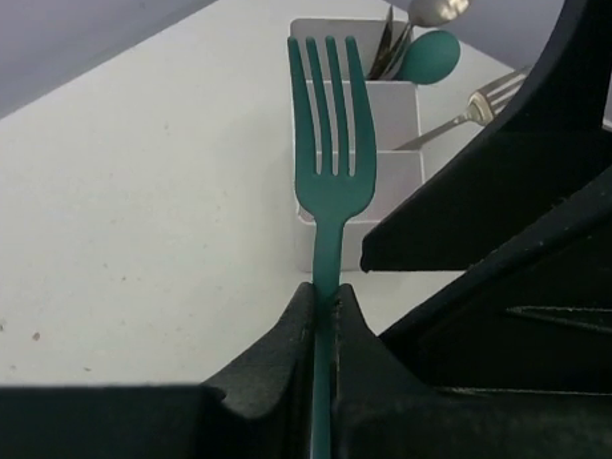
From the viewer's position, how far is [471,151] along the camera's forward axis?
16.2cm

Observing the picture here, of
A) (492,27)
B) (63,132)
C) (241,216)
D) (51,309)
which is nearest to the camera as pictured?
(51,309)

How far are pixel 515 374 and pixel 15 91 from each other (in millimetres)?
563

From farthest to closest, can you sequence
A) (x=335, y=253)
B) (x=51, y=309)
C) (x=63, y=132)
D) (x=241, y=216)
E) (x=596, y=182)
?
(x=63, y=132) > (x=241, y=216) > (x=51, y=309) > (x=335, y=253) > (x=596, y=182)

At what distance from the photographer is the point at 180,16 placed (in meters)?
0.614

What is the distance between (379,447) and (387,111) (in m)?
0.394

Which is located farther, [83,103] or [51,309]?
[83,103]

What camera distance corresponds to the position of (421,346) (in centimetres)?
10.8

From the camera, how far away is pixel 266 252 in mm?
435

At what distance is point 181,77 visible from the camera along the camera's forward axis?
550mm

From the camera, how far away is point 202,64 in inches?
22.21

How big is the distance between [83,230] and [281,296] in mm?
173

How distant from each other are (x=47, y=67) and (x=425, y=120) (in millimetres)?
390

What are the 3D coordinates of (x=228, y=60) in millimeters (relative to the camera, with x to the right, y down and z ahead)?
(-83, -182, 569)

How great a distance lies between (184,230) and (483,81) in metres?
0.365

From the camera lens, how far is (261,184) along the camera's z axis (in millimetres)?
475

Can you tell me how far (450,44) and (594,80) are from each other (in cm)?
23.9

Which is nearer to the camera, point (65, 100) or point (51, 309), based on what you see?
point (51, 309)

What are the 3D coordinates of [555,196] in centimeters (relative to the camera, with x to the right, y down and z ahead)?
(8.2, -1.1, 16.4)

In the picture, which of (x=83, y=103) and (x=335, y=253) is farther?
(x=83, y=103)

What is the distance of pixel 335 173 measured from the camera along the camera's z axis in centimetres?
13.7

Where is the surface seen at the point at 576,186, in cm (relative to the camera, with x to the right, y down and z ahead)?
(8.8, -1.4, 16.2)

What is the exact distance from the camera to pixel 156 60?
0.565m
